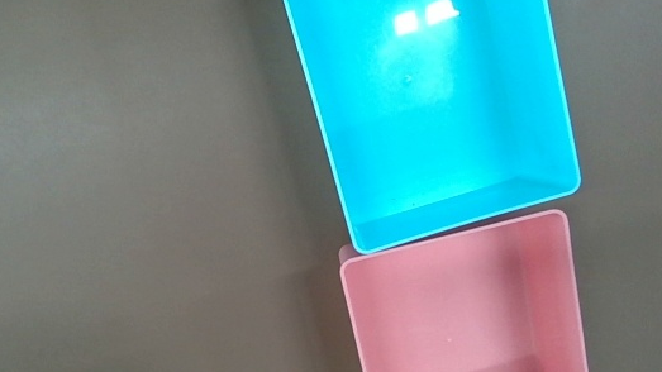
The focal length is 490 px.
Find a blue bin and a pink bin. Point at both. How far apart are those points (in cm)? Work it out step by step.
Blue bin: at (420, 20), depth: about 55.8 cm
Pink bin: at (468, 327), depth: about 62.3 cm
Offset in the image plane: about 37.3 cm
Depth offset = 62.3 - 55.8 = 6.5 cm
Distance = sqrt(offset in the image plane^2 + depth offset^2) = sqrt(37.3^2 + 6.5^2) = 37.9 cm
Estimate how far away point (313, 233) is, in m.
0.602
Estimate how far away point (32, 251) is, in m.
0.607
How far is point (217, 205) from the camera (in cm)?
59.6
